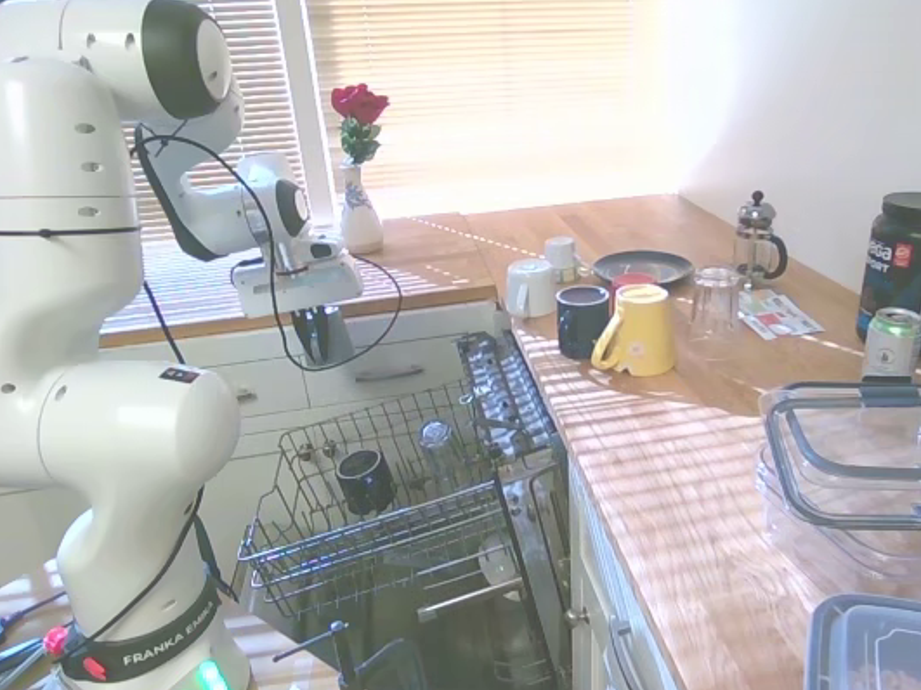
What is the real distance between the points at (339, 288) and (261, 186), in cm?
21.9
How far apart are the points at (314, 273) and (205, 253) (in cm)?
18.0
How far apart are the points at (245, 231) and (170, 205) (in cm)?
10.4
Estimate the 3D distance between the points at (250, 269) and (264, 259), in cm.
5.2
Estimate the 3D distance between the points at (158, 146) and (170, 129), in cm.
5.3
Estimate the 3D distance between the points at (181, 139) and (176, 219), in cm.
18.9
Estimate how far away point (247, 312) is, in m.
1.126
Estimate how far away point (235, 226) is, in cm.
95.8
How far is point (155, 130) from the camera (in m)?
0.768
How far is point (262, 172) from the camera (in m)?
0.999
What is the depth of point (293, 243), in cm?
107.3
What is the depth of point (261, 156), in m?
1.027
